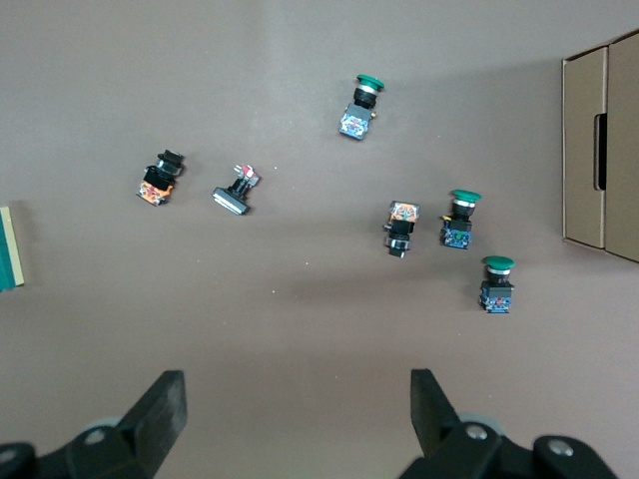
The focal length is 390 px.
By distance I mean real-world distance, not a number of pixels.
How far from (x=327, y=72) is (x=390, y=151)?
136mm

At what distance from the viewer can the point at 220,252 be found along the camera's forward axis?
22.65 inches

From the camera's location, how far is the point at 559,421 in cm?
61.1

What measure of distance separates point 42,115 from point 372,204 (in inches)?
19.15

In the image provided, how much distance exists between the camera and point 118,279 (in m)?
0.590

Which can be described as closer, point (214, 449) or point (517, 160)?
point (517, 160)

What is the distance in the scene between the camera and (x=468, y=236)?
0.531m

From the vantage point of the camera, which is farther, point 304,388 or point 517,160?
point 304,388

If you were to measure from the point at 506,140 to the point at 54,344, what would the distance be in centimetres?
75.6

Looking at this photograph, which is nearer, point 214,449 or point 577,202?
point 577,202

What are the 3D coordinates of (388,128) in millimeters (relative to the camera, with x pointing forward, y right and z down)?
(530, 92, -155)

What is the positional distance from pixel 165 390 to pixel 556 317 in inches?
23.87

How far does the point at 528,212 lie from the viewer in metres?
0.546

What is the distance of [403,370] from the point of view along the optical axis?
0.603m

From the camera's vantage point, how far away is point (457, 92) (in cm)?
51.8

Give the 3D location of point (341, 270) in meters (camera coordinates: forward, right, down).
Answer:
(0.574, 0.029, 0.044)

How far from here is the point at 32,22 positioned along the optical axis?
0.519m

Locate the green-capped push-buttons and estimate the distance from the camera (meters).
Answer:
[496,284], 0.546 meters
